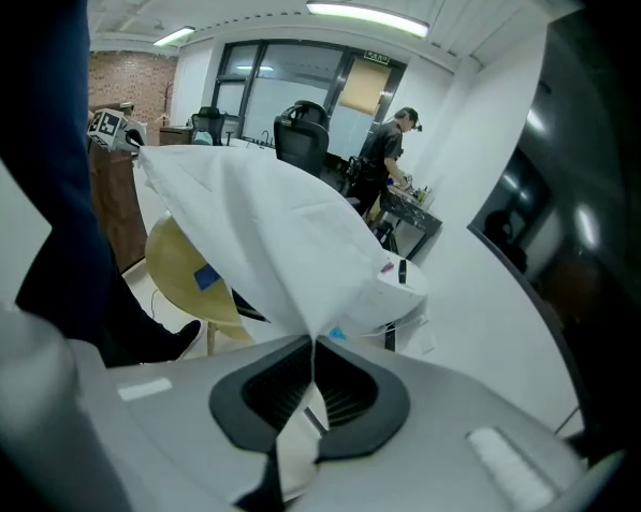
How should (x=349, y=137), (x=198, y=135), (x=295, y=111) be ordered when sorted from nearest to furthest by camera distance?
(x=295, y=111) → (x=198, y=135) → (x=349, y=137)

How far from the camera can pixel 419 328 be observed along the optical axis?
34.75 inches

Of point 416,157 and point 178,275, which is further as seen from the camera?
point 416,157

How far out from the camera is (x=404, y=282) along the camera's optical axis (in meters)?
0.90

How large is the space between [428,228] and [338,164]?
2.07 meters

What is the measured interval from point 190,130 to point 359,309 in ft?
9.80

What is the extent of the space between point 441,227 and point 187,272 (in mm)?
1507

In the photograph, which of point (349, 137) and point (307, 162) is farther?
point (349, 137)

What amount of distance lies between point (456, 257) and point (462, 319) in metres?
0.40

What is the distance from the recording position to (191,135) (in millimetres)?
1559

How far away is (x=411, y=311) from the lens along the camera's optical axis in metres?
1.04

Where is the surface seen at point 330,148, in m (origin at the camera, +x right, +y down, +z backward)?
(0.172, -1.812, -2.460)

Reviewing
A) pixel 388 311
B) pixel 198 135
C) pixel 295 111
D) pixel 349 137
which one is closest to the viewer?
pixel 295 111

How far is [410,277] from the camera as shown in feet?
3.15

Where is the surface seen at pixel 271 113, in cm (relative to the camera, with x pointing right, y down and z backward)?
(-87.1, -258.5, -230.7)

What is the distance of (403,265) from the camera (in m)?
1.04

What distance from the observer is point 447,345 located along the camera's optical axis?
63.0 centimetres

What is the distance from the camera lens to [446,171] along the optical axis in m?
1.29

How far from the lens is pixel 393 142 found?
111.5 cm

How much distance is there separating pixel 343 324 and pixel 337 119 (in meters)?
2.89

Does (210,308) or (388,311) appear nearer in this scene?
(210,308)

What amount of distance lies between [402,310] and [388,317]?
115 millimetres

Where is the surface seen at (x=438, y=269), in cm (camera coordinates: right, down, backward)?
(79.7, 9.2, -96.3)
